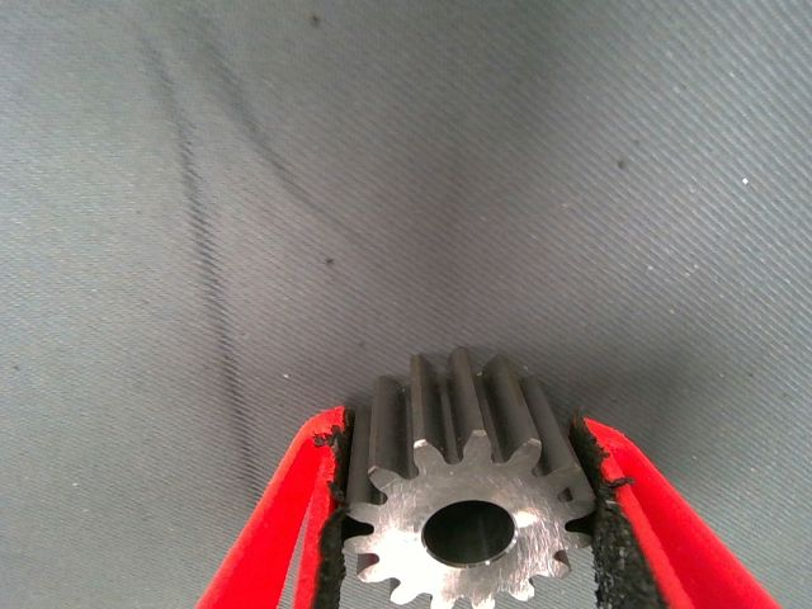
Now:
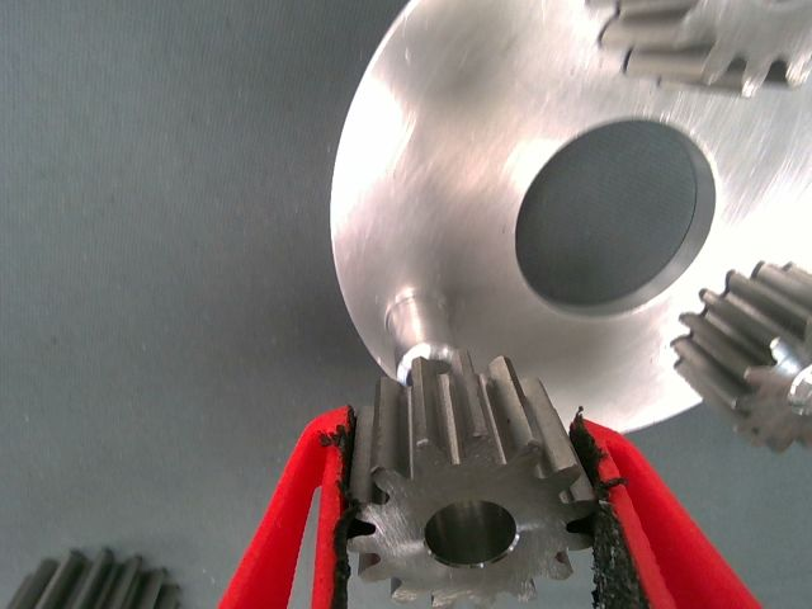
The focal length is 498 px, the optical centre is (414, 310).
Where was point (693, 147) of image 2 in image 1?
out of view
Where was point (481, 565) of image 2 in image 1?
moved
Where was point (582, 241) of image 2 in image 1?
out of view
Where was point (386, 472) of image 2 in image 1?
moved
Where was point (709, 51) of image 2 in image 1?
out of view
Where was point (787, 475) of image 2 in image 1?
out of view
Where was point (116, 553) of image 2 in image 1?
out of view
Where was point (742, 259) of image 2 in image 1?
out of view
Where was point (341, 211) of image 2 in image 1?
out of view
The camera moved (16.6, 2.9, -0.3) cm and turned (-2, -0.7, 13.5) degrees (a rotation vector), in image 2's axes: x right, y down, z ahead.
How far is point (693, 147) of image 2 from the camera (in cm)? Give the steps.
Same point in image 1: out of view, so can't triangulate
Depth by eye ~ 12.2 cm
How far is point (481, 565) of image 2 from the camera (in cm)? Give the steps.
Same point in image 1: it moved, so can't triangulate
Depth by eye ~ 8.3 cm
